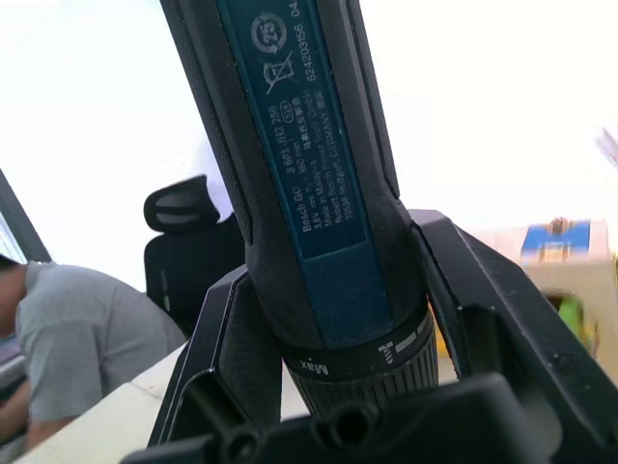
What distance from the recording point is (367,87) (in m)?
0.06

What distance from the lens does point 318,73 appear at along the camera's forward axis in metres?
0.06

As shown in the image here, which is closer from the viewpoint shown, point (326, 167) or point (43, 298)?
point (326, 167)

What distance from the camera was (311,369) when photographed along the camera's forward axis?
3.12 inches

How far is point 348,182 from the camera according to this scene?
0.214 feet

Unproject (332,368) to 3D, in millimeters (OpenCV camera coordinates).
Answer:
(4, 29, 78)

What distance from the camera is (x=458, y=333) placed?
0.198ft

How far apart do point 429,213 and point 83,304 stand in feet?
3.22

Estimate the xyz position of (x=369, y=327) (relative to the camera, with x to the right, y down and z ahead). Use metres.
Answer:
(0.011, 0.019, 0.075)

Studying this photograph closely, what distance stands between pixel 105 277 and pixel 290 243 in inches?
39.81

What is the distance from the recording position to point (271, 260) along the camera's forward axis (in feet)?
0.23

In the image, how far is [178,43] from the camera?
2.51 inches

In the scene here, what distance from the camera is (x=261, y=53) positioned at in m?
0.06

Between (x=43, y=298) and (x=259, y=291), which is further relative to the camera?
(x=43, y=298)

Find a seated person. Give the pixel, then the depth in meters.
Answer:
[77,339], 0.826 meters
